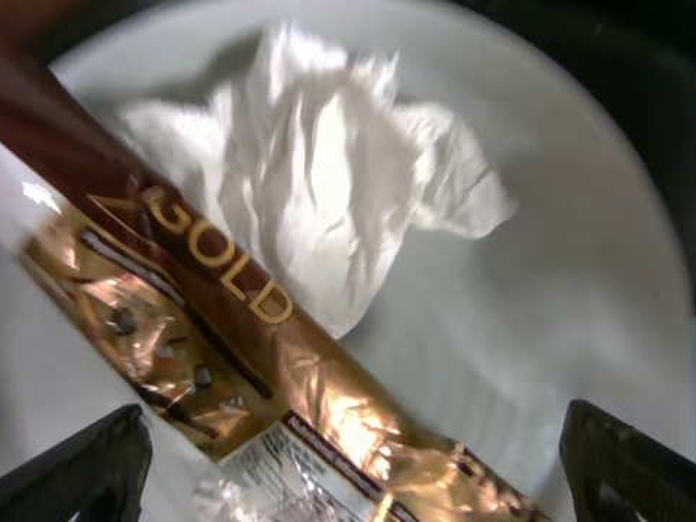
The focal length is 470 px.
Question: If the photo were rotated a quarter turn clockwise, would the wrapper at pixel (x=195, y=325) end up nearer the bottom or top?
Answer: top

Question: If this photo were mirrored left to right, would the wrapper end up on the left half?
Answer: no

